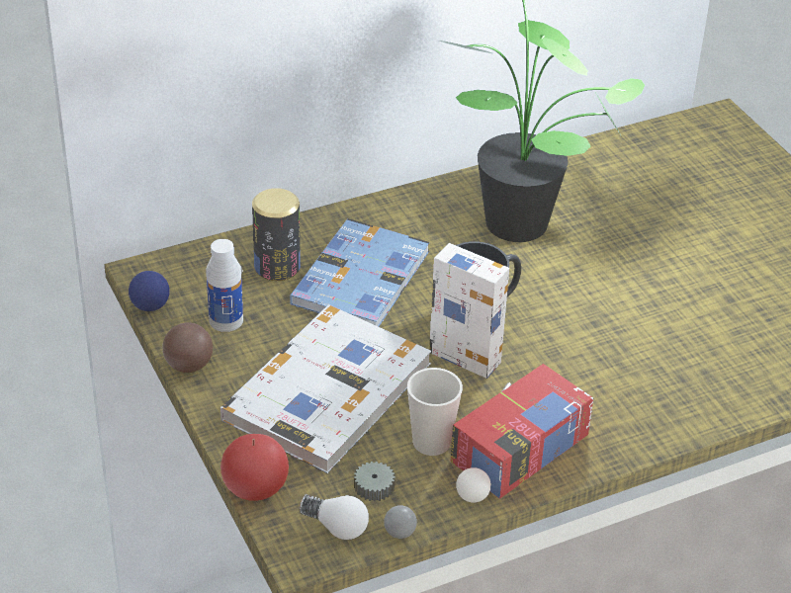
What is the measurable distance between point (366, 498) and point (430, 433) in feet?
0.38

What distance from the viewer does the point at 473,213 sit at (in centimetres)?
255.4

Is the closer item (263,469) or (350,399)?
(263,469)

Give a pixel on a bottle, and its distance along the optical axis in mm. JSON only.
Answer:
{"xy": [224, 288], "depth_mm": 2288}

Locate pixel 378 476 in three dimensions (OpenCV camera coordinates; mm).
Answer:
(-22, 225, 2115)

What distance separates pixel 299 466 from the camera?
2.15 metres

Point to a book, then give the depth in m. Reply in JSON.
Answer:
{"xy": [361, 272], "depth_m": 2.417}

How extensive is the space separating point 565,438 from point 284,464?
36.2 cm

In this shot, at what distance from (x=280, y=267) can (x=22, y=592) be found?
3.508 feet

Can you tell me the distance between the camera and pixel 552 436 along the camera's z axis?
6.997 feet

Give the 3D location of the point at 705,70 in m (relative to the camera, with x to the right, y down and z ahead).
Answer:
(0.824, -0.601, 4.518)

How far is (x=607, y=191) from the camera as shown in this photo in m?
2.60

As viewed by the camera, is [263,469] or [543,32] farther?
[543,32]

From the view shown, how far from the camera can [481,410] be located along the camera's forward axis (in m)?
2.14

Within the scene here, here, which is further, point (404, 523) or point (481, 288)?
point (481, 288)

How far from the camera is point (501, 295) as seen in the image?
220.9cm

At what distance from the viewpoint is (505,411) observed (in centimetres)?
213.9

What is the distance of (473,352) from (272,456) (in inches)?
13.57

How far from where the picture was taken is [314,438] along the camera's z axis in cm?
215.5
